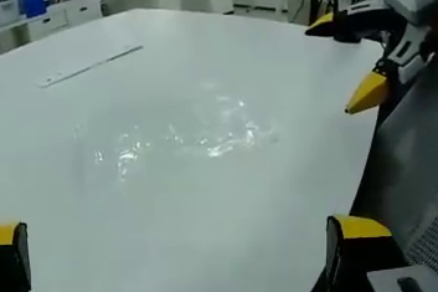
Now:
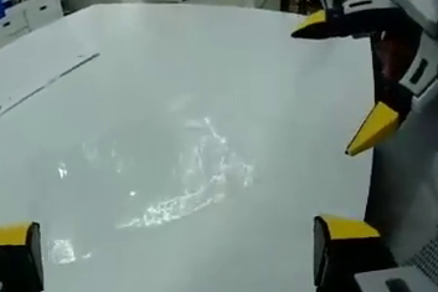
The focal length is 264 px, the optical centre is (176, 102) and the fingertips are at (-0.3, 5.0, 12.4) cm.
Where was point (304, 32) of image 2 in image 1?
[316, 31]
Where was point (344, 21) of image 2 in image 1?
[348, 21]
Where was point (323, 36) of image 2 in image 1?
[331, 34]
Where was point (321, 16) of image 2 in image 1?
[329, 17]
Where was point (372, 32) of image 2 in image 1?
[373, 31]
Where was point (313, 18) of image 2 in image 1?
[322, 19]
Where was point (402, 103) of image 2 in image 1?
[390, 71]
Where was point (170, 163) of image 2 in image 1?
[197, 136]
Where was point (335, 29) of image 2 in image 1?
[341, 27]
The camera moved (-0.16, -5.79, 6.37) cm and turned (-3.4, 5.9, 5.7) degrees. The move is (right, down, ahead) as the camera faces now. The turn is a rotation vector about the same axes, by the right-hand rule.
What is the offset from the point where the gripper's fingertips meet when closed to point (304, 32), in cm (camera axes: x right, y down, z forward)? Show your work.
Match in image 1: (316, 31)
Lens distortion: too large to triangulate
Estimated depth ≈ 27.0 cm
Right of the camera ≈ 14.7 cm
Down from the camera ≈ -8.0 cm
Offset = (right, down, depth) − fingertips = (14.7, -8.0, 27.0) − (-0.3, 5.0, 12.4) = (15.0, -13.0, 14.6) cm
Between the fingers? no
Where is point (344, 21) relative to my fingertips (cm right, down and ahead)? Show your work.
Match in image 1: (348, 21)
Lens distortion: too large to triangulate
Estimated depth ≈ 23.1 cm
Right of the camera ≈ 17.9 cm
Down from the camera ≈ -8.6 cm
Offset = (right, down, depth) − fingertips = (17.9, -8.6, 23.1) − (-0.3, 5.0, 12.4) = (18.2, -13.6, 10.7) cm
Between the fingers? no
